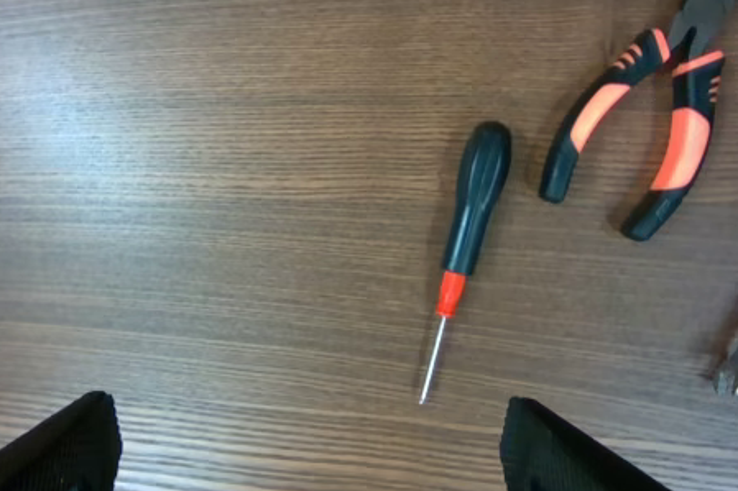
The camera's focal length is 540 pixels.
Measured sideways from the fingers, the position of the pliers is one hundred fifty-seven millimetres to the right.
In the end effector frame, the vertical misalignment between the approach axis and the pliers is forty-three millimetres up.
